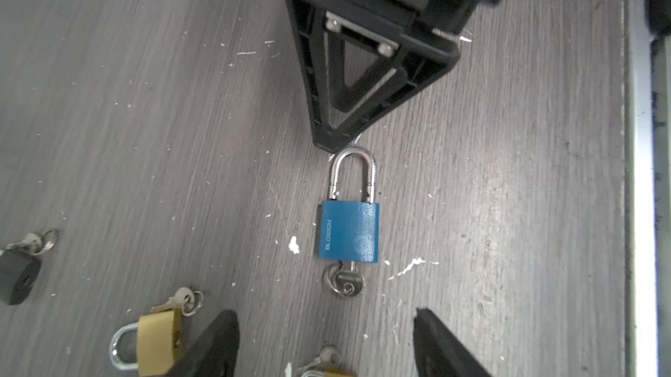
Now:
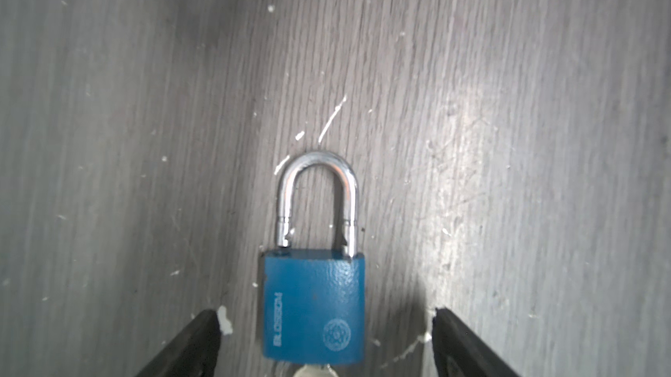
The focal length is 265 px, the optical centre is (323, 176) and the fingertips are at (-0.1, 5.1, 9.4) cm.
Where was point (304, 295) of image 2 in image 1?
[344, 221]
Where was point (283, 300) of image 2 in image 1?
[332, 224]
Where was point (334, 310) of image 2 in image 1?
[361, 230]
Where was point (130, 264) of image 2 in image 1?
[243, 210]
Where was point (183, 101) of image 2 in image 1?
[280, 121]
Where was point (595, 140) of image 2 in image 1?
[522, 144]
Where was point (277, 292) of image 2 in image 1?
[329, 219]
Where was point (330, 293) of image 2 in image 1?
[359, 220]
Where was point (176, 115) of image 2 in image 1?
[276, 128]
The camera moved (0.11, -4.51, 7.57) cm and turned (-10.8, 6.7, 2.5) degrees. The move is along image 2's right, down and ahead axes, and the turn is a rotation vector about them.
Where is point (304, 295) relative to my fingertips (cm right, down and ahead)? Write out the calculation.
Match in image 1: (344, 221)
Lens distortion: small
Corrected for the turn = (344, 221) rotated by (10.8, -6.7, -2.5) degrees = (314, 170)
Parallax in y = 170 − 295 = -125 px
Pixels from centre = 170 − 176 = -6 px
Depth = (focal length × move down − pixels from centre × move ahead) ÷ parallax = (265 × (-4.51) − (-6) × 7.57) ÷ (-125) = (-1195.15 − (-45.42)) ÷ (-125) = -1149.73 ÷ (-125) = 9.2 cm
Right of the camera ≈ -0.6 cm
Down from the camera ≈ 3.9 cm
From the fingertips = (right, down, depth) − fingertips = (-0.6, 3.9, 9.2) − (-0.1, 5.1, 9.4) = (-0.5, -1.2, -0.2) cm
Between the fingers? maybe
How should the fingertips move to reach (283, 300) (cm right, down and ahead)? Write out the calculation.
Match in image 1: (332, 224)
Lens distortion: small
Corrected for the turn = (332, 224) rotated by (10.8, -6.7, -2.5) degrees = (302, 174)
Parallax in y = 174 − 300 = -126 px
Pixels from centre = 174 − 176 = -2 px
Depth = (focal length × move down − pixels from centre × move ahead) ÷ parallax = (265 × (-4.51) − (-2) × 7.57) ÷ (-126) = (-1195.15 − (-15.14)) ÷ (-126) = -1180.01 ÷ (-126) = 9.4 cm
Right of the camera ≈ -1.4 cm
Down from the camera ≈ 4.1 cm
From the fingertips = (right, down, depth) − fingertips = (-1.4, 4.1, 9.4) − (-0.1, 5.1, 9.4) = (-1.3, -1.0, 0.0) cm
Between the fingers? yes
